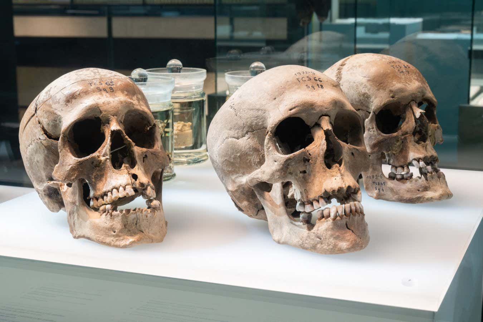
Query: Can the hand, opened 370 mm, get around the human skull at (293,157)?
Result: yes
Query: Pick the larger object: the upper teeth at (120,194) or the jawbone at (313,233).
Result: the jawbone
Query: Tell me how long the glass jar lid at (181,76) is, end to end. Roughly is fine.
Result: approx. 84 mm
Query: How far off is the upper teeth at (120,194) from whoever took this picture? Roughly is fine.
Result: approx. 946 mm
